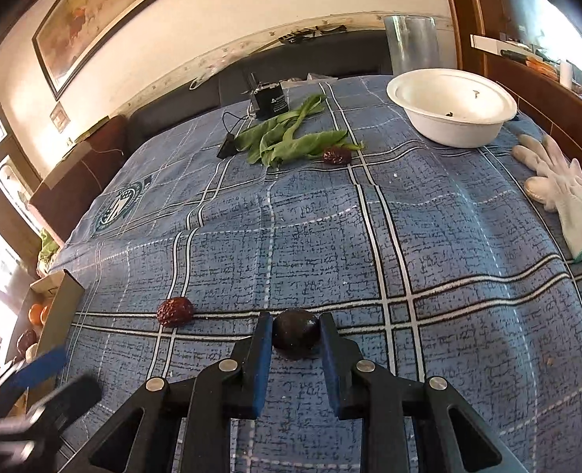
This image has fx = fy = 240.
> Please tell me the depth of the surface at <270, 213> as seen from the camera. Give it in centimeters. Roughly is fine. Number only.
19
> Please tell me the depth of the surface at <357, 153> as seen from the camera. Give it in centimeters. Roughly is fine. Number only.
23
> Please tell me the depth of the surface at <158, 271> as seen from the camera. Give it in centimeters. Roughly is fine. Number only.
19
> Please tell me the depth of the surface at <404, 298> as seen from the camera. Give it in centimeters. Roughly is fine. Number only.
12
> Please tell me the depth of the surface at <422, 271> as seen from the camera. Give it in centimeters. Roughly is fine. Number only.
12
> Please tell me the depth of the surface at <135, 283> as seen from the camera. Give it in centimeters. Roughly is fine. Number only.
20
